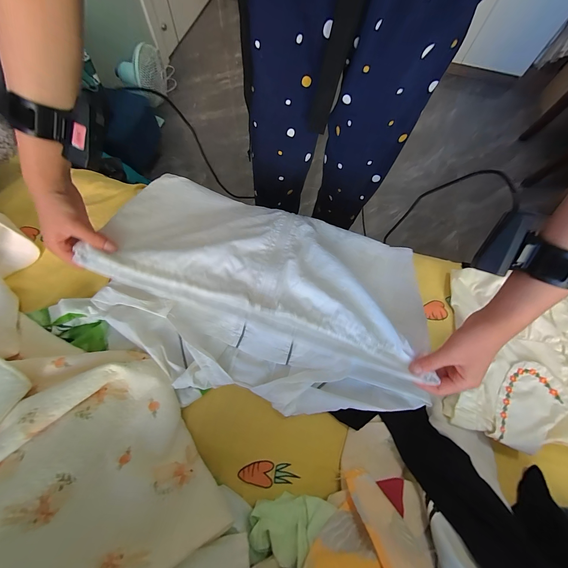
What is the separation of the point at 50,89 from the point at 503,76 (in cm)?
222.9

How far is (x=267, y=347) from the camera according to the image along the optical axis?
0.444 metres

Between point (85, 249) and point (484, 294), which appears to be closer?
point (85, 249)

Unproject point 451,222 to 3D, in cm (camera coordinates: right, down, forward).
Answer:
(71.7, -26.2, 114.0)

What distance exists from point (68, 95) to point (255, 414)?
1.579ft

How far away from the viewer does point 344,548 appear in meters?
0.291

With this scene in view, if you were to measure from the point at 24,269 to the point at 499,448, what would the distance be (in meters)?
0.841

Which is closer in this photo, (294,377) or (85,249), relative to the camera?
(85,249)

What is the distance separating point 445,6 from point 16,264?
757 mm

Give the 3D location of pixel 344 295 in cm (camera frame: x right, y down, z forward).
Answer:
(8.7, 1.7, 38.4)

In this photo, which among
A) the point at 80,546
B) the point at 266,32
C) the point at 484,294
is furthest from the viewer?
the point at 484,294

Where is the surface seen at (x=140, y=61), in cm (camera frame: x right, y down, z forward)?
(-56.9, -88.5, 105.7)

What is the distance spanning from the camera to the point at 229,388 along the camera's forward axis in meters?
0.428

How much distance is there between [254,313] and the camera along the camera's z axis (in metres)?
0.353

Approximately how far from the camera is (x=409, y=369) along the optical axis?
1.134ft

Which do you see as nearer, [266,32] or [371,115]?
[266,32]

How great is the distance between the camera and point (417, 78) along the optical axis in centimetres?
41.8

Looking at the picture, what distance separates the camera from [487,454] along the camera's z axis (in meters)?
0.399

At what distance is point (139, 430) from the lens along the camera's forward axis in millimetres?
362

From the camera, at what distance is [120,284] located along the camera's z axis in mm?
447

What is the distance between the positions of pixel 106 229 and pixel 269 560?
47.9 centimetres

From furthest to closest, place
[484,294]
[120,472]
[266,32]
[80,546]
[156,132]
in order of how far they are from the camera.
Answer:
1. [156,132]
2. [484,294]
3. [266,32]
4. [120,472]
5. [80,546]

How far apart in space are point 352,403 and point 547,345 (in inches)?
13.05
